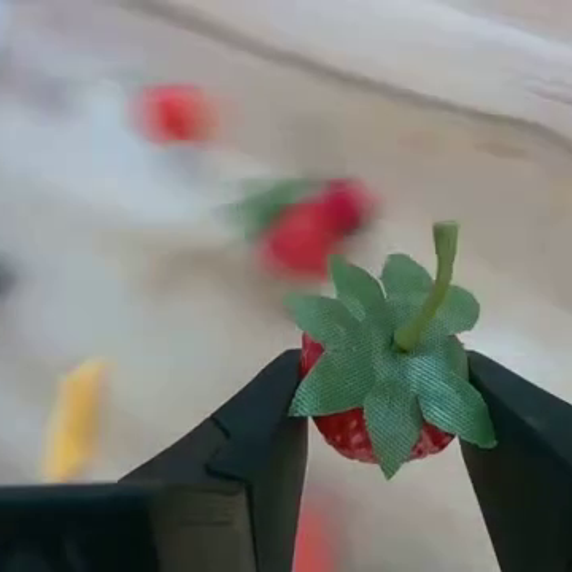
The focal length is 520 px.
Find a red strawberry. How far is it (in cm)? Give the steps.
Position in the image: (175, 112)
Endpoints: (175, 85), (175, 140)
Span in the image = 140 - 85 = 55 px
True span: about 2.4 cm
Distance from the camera = focal length * true span / span in the image = 520 * 2.4 / 55 = 22.7 cm
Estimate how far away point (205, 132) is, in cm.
24.2
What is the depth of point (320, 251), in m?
0.207
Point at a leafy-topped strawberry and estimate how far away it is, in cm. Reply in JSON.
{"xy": [386, 394], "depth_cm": 9.0}
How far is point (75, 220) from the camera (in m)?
0.272
